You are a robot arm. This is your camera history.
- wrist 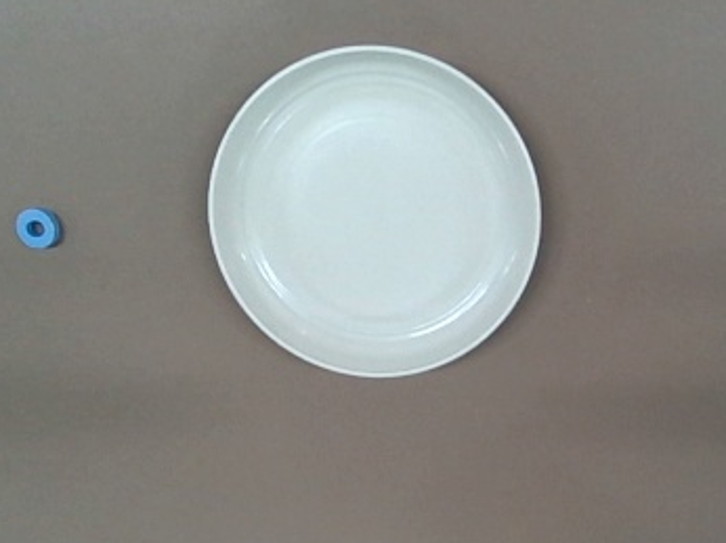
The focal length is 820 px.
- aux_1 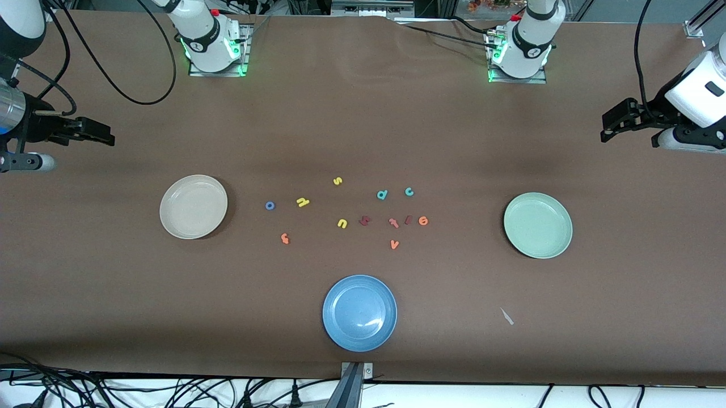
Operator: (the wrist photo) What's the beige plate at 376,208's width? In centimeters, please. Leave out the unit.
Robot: 20
